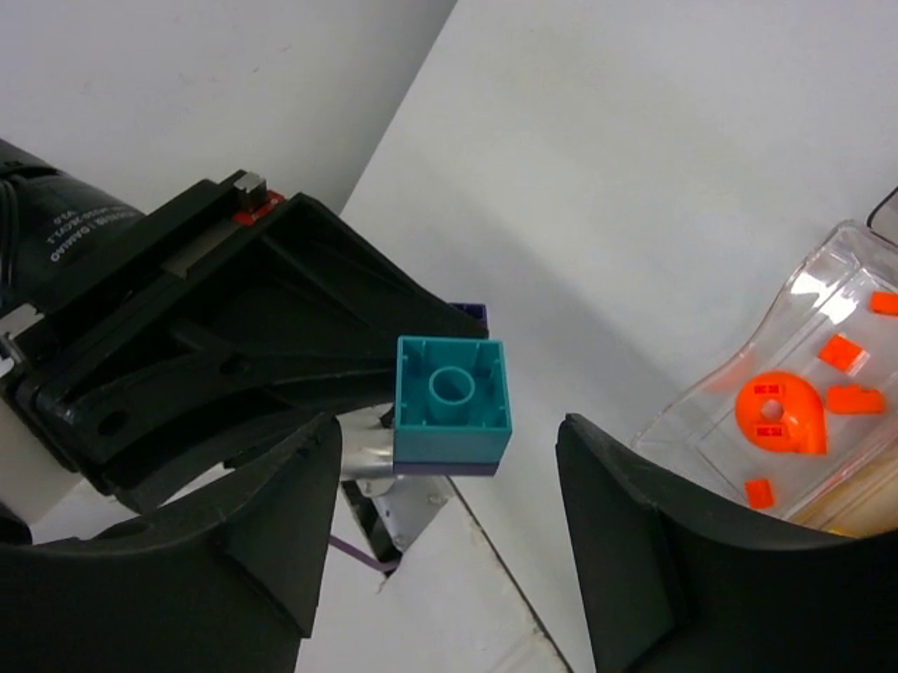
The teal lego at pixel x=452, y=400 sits 1.2 cm from the gripper's fingertips.
